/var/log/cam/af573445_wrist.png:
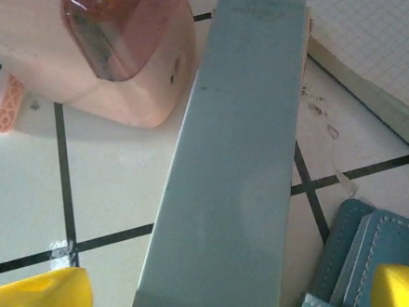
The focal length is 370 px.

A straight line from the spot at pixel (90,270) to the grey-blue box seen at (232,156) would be 8.3 cm long.
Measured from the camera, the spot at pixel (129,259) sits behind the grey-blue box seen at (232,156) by 4.4 cm.
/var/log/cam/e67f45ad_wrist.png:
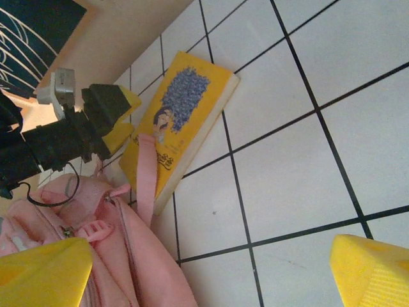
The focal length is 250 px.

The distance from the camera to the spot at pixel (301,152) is 22.9 cm.
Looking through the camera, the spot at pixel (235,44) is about 32.5 cm away.
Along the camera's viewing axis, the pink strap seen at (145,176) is 33.2 cm out.
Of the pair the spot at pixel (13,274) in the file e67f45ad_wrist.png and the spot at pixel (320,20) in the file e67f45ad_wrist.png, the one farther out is the spot at pixel (320,20) in the file e67f45ad_wrist.png.
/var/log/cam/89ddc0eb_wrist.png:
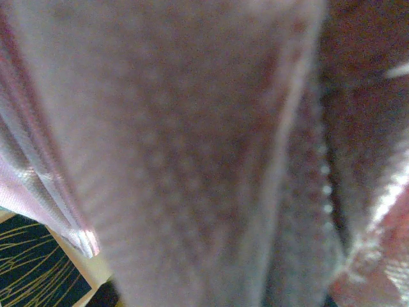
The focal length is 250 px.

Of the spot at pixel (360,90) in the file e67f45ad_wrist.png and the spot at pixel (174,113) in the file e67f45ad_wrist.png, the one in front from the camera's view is the spot at pixel (360,90) in the file e67f45ad_wrist.png.
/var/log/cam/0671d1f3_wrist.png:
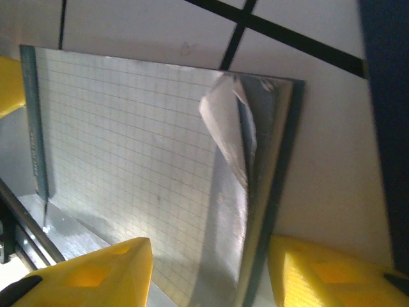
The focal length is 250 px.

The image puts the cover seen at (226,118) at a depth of 7.3 cm.
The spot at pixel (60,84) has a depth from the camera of 12.6 cm.
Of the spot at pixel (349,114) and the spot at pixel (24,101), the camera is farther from the spot at pixel (24,101).
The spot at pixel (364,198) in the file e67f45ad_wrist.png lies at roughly 18.7 cm from the camera.
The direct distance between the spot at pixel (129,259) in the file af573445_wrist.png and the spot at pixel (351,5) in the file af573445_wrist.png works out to 15.4 cm.
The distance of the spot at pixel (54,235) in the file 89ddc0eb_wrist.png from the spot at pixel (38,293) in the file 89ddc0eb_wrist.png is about 14.9 cm.
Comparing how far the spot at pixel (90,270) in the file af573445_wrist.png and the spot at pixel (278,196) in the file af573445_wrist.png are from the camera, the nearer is the spot at pixel (278,196) in the file af573445_wrist.png.
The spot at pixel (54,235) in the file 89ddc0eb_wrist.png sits 72.2 cm from the camera.
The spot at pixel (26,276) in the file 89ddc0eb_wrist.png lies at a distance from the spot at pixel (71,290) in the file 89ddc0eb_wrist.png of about 12.1 cm.
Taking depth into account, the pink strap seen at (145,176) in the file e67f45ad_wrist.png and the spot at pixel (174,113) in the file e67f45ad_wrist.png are 9.6 cm apart.
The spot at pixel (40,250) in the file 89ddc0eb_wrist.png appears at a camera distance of 69.3 cm.
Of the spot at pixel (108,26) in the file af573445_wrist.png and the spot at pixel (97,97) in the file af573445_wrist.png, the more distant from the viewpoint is the spot at pixel (97,97) in the file af573445_wrist.png.
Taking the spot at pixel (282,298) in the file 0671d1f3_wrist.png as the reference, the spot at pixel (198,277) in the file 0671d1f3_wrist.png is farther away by 2.2 cm.
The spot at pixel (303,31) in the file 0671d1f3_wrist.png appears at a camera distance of 7.1 cm.
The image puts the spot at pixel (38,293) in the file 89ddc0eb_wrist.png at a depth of 64.2 cm.
